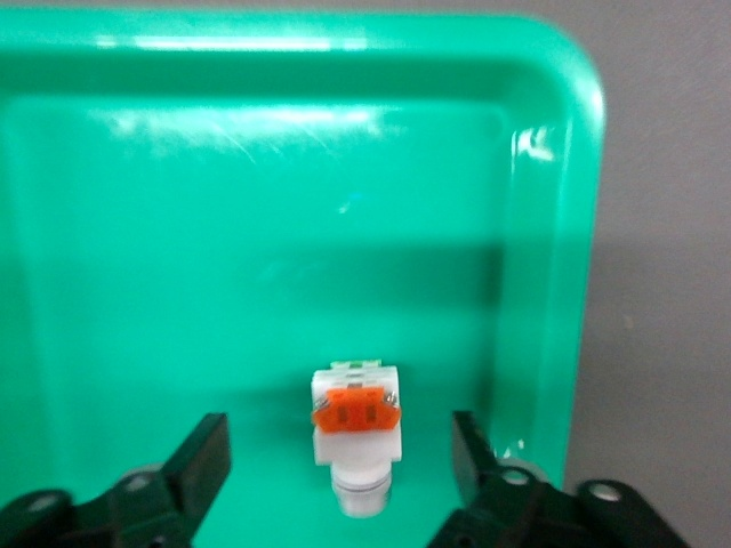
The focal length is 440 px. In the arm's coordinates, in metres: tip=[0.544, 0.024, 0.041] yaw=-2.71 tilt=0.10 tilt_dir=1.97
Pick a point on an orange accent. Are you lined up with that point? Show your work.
Orange accent: at (356, 410)
Where the gripper would land: (343, 422)
Gap right in the picture ~ 0.006 m
Gap up in the picture ~ 0.005 m
Picture right, in the arm's axes = (cos(yaw), sin(yaw)) = (cos(-2.71), sin(-2.71)) = (-0.908, -0.418)
Picture up, in the arm's axes = (-sin(yaw), cos(yaw)) = (0.418, -0.908)
Move = gap right * picture right + gap up * picture up = 0.006 * (-0.908, -0.418) + 0.005 * (0.418, -0.908) = (-0.003, -0.007) m
Target = tip + move = (0.544, 0.024) + (-0.003, -0.007) = (0.541, 0.017) m
Distance to move = sqrt((-0.003)**2 + (-0.007)**2) = 0.008 m
Lined up (within 0.02 m)? 0.008 < 0.02, so yes
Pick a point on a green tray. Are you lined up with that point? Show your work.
Green tray: at (249, 200)
Where the gripper would land: (343, 422)
Gap right in the picture ~ -0.039 m
Gap up in the picture ~ 0.090 m
Picture right, in the arm's axes = (cos(yaw), sin(yaw)) = (cos(-2.71), sin(-2.71)) = (-0.908, -0.418)
Picture up, in the arm's axes = (-sin(yaw), cos(yaw)) = (0.418, -0.908)
Move = gap right * picture right + gap up * picture up = -0.039 * (-0.908, -0.418) + 0.090 * (0.418, -0.908) = (0.073, -0.065) m
Target = tip + move = (0.544, 0.024) + (0.073, -0.065) = (0.617, -0.041) m
Distance to move = sqrt(0.073**2 + (-0.065)**2) = 0.098 m
Lined up (within 0.02 m)? 0.098 >= 0.02, so no
